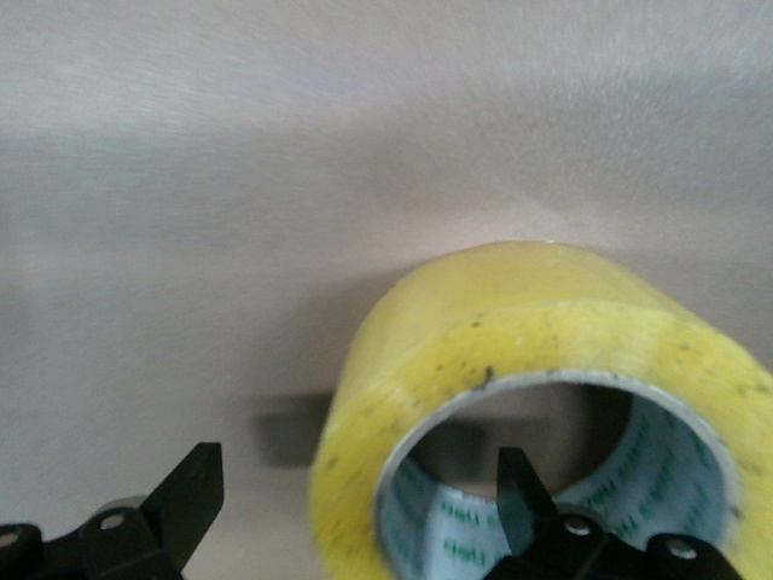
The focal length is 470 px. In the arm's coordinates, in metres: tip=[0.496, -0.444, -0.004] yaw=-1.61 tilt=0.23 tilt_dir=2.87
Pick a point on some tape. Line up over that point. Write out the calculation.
Tape: at (503, 317)
Where the gripper would land: (360, 472)
Error right in the image ≈ 0.036 m
Error up in the image ≈ 0.077 m
Image right, in the arm's axes = (cos(yaw), sin(yaw)) = (cos(-1.61), sin(-1.61)) = (-0.039, -0.999)
Image up, in the arm's axes = (-sin(yaw), cos(yaw)) = (0.999, -0.039)
Move = error right × image right + error up × image up = 0.036 × (-0.039, -0.999) + 0.077 × (0.999, -0.039) = (0.076, -0.039) m
Target = tip + move = (0.496, -0.444) + (0.076, -0.039) = (0.572, -0.483) m
Distance to move = √(0.076² + (-0.039)²) = 0.085 m
Lined up to begin with (within 0.02 m)? 0.085 ≥ 0.02, so no
